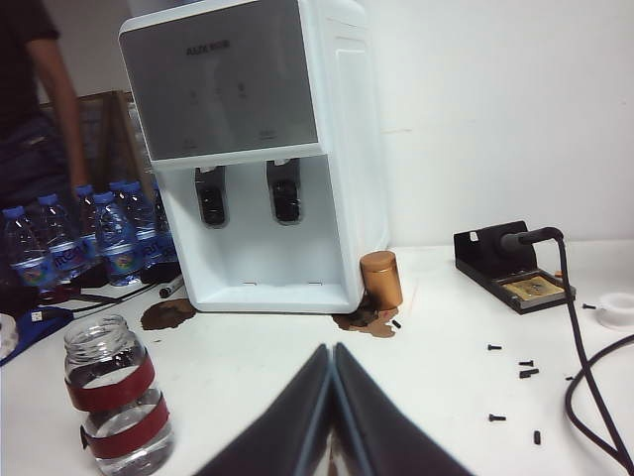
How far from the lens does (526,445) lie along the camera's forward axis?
35.8cm

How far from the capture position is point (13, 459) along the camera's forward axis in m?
0.418

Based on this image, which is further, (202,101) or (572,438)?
(202,101)

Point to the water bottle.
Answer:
(117, 409)

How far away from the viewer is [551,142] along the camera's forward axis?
67.5 centimetres

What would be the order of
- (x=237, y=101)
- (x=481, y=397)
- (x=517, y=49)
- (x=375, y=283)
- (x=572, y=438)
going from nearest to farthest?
(x=572, y=438) → (x=481, y=397) → (x=237, y=101) → (x=375, y=283) → (x=517, y=49)

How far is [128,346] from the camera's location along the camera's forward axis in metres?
0.368

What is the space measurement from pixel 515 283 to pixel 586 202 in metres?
0.221

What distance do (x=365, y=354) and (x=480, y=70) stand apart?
453 millimetres

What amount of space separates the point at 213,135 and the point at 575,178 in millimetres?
532

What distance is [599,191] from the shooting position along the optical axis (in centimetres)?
67.9

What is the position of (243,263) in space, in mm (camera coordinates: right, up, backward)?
(-116, -39, -655)

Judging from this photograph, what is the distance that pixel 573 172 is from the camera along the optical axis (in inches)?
26.81

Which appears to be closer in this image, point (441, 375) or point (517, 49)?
point (441, 375)

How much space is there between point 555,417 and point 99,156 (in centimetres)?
233.6

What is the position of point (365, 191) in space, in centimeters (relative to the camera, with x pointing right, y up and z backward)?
(5.8, 6.1, -61.3)

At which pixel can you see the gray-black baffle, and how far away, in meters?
[210, 201], 0.582 meters

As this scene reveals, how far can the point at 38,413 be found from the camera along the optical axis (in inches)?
18.95

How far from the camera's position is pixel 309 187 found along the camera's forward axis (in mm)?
552
